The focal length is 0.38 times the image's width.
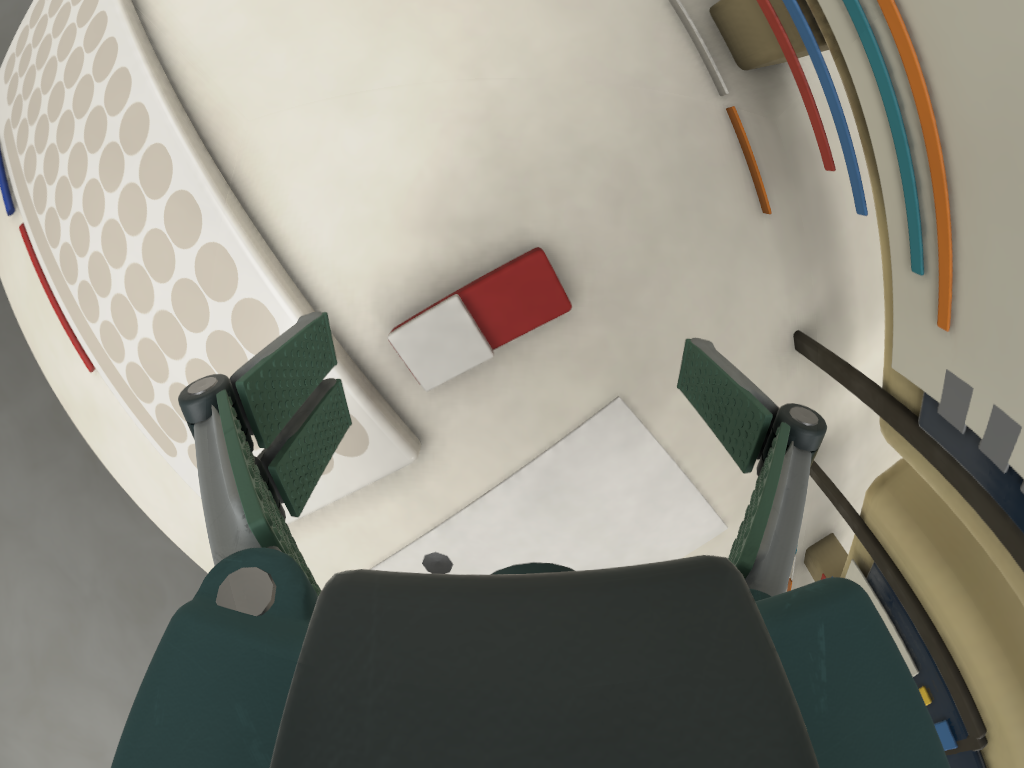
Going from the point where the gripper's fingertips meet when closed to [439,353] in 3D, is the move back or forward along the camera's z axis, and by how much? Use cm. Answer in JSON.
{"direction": "forward", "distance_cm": 9.8}

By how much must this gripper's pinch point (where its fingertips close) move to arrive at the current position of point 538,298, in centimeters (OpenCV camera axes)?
(1.9, -5.1, 8.8)

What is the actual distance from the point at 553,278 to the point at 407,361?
11.9 cm

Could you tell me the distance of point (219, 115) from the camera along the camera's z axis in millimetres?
197

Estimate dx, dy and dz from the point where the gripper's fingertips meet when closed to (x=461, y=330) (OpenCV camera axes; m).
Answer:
(-0.034, -0.029, 0.090)

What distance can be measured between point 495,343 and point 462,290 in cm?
4.5

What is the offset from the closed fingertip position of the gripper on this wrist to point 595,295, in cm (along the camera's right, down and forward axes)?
(6.3, -5.8, 10.8)

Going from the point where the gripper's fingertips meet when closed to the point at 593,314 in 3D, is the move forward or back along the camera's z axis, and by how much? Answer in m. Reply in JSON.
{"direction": "forward", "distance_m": 0.115}

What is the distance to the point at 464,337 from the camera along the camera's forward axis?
10.55 inches

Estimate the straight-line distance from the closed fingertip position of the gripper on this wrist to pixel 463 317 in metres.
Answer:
0.099

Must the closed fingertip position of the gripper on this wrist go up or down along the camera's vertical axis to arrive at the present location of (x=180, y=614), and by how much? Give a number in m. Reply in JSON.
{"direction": "down", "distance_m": 0.041}

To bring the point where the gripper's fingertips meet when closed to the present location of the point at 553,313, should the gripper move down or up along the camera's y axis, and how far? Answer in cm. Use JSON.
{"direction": "up", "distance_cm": 4.1}

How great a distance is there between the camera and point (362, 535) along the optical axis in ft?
1.337

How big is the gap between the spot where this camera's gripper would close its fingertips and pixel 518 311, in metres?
0.102

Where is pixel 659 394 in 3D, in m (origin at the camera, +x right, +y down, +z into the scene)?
(0.130, 0.009, 0.326)

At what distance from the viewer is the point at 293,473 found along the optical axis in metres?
0.128

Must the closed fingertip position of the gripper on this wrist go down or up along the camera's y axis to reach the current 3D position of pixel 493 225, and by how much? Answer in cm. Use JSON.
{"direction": "up", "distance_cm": 10.3}

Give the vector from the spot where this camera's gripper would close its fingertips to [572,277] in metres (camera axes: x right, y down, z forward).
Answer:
(0.045, -0.070, 0.101)

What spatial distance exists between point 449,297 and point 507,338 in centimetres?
5.1

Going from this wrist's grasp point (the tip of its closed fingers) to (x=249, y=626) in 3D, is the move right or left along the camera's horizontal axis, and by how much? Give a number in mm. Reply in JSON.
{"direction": "left", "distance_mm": 33}
